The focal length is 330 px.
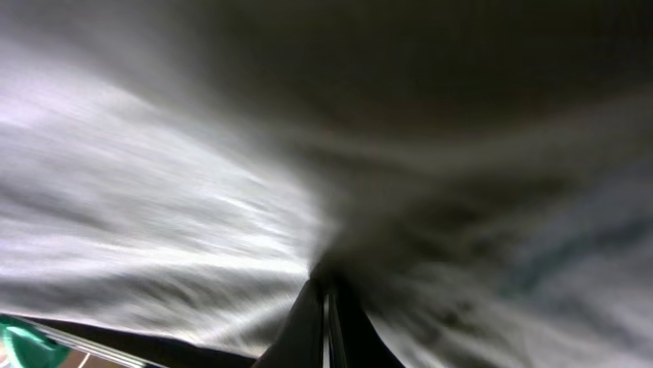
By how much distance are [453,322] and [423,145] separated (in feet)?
0.229

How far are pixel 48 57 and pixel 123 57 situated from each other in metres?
0.018

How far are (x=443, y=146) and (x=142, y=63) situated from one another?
0.061 m

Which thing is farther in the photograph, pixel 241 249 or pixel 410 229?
pixel 241 249

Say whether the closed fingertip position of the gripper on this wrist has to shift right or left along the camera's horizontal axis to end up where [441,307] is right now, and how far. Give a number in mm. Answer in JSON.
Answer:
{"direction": "right", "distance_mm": 36}

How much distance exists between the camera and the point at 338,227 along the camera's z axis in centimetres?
8.6

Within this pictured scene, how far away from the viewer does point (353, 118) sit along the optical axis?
63 mm

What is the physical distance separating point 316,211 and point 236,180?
0.022 metres

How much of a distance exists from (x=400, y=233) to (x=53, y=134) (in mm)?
92

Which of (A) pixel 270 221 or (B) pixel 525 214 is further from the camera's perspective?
(A) pixel 270 221

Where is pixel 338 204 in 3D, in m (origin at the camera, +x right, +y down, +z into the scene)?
(0.004, 0.005, 0.080)

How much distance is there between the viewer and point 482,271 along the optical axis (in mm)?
86

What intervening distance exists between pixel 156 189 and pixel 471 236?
0.084 metres

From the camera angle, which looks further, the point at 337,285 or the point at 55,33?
the point at 337,285

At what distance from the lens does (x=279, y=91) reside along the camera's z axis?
6.3 centimetres

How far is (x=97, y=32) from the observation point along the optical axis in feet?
0.201

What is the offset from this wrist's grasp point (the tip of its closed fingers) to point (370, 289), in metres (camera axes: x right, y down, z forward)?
(0.015, -0.002, 0.007)

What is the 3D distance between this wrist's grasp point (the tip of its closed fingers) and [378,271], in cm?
1.8

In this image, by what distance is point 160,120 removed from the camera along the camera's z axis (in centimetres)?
7.4

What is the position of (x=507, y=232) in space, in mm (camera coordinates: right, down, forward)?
(42, 11, 75)

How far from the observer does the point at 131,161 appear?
8.6 centimetres

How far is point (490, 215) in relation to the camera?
0.073m

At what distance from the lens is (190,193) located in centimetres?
9.1

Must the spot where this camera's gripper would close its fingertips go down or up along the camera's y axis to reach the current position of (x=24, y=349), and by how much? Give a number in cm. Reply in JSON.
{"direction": "down", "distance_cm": 8.0}

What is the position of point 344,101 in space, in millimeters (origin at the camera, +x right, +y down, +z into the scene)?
(4, -15, 61)
